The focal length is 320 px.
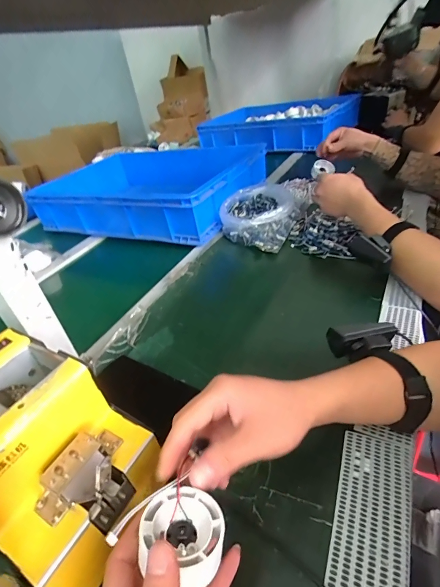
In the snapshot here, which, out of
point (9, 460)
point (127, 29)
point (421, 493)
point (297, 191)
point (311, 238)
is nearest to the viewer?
point (9, 460)

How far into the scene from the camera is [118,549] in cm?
21.7

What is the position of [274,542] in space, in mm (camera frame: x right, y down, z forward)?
(46, 212, 276)

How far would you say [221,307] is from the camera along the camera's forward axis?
1.918 feet

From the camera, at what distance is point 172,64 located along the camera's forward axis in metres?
1.939

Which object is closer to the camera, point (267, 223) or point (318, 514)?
point (318, 514)

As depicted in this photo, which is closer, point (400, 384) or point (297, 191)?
point (400, 384)

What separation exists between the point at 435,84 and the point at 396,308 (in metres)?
1.161

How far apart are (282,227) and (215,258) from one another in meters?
0.163

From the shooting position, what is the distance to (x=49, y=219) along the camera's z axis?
3.096ft

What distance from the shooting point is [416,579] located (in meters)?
0.409

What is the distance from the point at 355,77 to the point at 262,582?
212.5cm

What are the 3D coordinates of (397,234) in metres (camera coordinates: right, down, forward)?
(0.280, -0.094, 0.513)

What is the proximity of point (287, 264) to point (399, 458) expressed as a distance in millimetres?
422

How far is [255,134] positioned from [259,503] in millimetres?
1292

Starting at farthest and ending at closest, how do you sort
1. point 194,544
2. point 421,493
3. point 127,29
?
point 127,29, point 421,493, point 194,544

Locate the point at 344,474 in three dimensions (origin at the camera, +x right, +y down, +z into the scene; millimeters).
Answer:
(119, 174, 311)

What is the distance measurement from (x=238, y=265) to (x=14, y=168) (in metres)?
2.282

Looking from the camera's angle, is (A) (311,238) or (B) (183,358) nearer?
(B) (183,358)

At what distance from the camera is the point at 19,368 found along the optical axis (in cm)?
31.8

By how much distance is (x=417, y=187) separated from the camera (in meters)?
0.805

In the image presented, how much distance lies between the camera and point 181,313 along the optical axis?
55.8cm

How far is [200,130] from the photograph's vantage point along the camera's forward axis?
1482 mm
